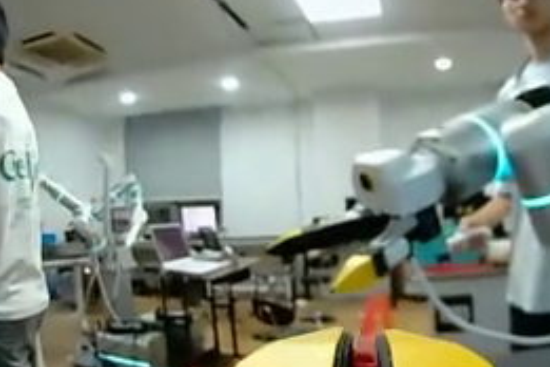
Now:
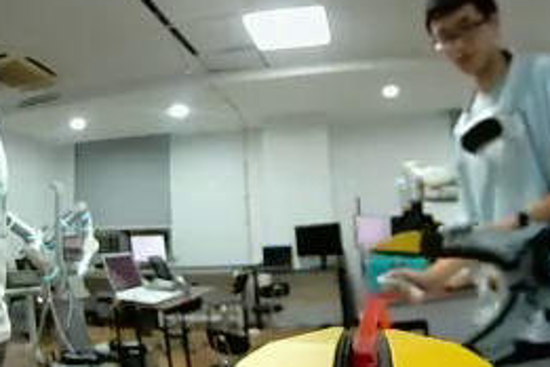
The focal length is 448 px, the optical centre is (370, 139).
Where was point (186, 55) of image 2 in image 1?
[236, 29]
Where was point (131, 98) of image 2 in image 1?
[181, 71]
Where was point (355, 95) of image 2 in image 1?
[406, 68]
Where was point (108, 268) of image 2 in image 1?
[156, 239]
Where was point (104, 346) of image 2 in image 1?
[150, 316]
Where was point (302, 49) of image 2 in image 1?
[352, 21]
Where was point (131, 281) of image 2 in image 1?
[179, 252]
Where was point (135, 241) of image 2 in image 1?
[186, 212]
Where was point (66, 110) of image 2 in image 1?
[116, 85]
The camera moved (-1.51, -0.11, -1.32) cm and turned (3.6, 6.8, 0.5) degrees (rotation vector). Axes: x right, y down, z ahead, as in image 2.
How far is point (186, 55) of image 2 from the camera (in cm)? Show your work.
In image 1: (236, 29)
Lens distortion: too large to triangulate
Depth by eye ≈ 349.8 cm
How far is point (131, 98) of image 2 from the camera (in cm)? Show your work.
In image 1: (181, 71)
Lens distortion: too large to triangulate
Depth by eye ≈ 391.7 cm
